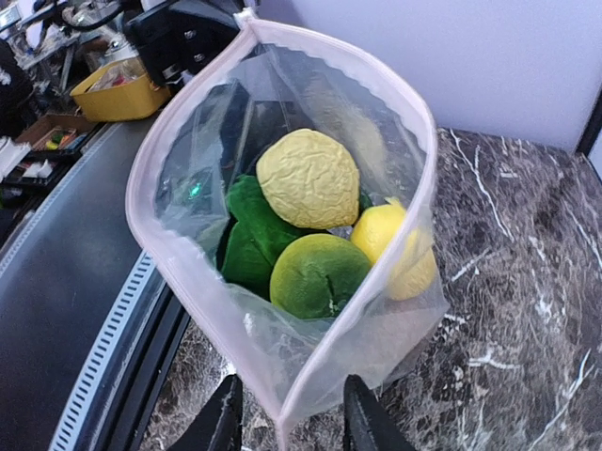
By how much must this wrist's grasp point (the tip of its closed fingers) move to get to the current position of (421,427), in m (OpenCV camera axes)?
(0.134, 0.158, 0.177)

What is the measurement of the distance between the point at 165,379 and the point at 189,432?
1.088ft

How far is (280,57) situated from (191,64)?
9.7cm

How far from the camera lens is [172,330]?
0.377 metres

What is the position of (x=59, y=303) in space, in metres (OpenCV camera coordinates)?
(-0.372, 0.123, 0.413)

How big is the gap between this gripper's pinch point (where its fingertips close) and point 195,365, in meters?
0.298

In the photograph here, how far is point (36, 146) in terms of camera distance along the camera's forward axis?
116.4 cm

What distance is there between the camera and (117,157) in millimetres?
652

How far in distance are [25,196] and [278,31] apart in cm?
82.7

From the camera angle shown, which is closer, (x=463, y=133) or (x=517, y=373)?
(x=517, y=373)

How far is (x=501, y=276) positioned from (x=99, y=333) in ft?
1.828

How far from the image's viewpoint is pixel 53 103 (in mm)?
2404

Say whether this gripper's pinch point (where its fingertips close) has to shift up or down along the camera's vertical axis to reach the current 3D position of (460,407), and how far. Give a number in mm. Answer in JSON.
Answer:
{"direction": "down", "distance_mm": 143}

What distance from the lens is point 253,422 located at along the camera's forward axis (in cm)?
29.7

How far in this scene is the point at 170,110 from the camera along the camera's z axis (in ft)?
0.455

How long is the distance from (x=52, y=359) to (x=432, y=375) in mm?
505

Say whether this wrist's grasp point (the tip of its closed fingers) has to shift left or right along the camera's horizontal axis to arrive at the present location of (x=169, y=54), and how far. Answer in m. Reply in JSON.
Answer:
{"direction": "left", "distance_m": 0.096}

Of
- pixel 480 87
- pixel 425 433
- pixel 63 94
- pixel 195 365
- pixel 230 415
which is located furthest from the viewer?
pixel 63 94

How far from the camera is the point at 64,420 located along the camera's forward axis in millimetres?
292

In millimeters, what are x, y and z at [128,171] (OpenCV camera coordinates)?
(-343, -114, 609)

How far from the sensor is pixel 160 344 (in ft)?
1.194

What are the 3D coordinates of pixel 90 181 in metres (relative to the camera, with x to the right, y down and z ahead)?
(-0.441, -0.097, 0.607)

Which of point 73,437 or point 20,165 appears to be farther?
point 20,165

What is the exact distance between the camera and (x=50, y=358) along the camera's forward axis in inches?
13.79

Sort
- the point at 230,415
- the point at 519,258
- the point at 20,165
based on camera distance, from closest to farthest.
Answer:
the point at 230,415, the point at 519,258, the point at 20,165

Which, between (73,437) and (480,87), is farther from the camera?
(480,87)

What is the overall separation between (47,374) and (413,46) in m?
0.834
